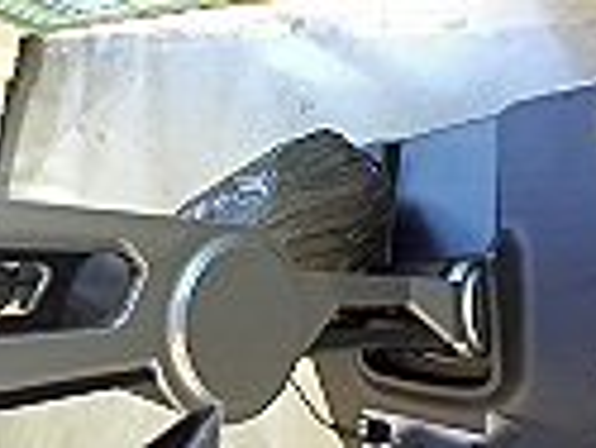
### Is the point at 488,283 further away from the camera than the point at 126,92? (yes/no)
no

### Which has the larger distance to the camera, the point at 574,173 or the point at 445,83?
Measured from the camera, the farther of the point at 574,173 and the point at 445,83 is the point at 445,83.

### Would you say the bag at 331,202 sits under 11 in away from the camera? (yes/no)
no

### Work out how far the point at 340,269 is from the camera's viewpoint.
The estimated depth of the point at 340,269 from the camera is 23.7 in.

### What is the Euclidean distance between the point at 402,221 and the bag at 331,202?
Measured point to point, the point at 402,221 and the bag at 331,202 are 8.3 in apart.

